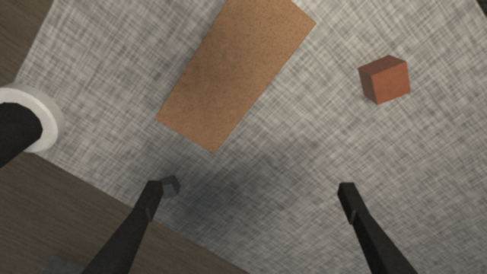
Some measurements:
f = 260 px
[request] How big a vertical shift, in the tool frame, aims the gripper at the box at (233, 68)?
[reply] Up by 1.7 inches
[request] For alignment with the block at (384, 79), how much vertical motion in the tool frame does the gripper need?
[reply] Up by 0.8 inches
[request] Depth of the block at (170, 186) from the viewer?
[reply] 14.7 inches
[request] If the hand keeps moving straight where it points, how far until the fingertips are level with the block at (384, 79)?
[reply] 6.4 inches
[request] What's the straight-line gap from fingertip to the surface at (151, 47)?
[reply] 8.9 inches
